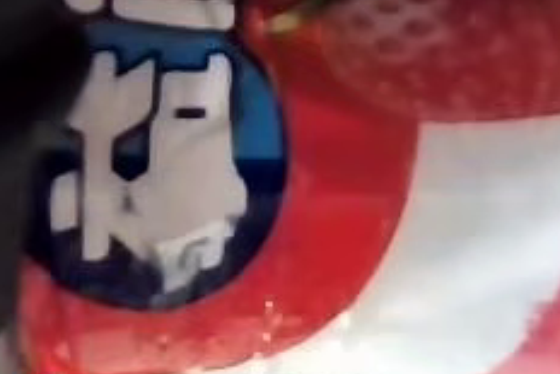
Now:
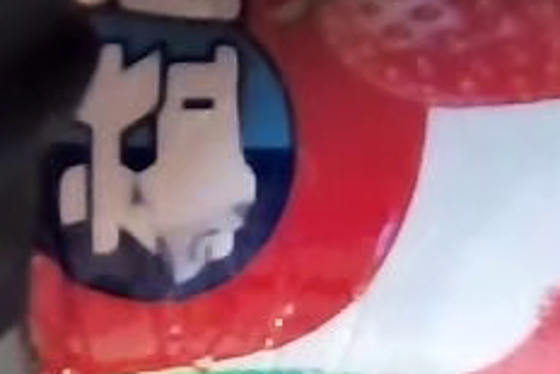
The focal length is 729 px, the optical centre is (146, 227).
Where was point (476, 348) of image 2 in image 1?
moved
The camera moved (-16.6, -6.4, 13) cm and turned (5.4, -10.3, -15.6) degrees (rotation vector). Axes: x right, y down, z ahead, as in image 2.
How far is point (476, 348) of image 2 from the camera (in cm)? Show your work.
Match in image 1: it moved, so can't triangulate
Depth ≈ 9.0 cm
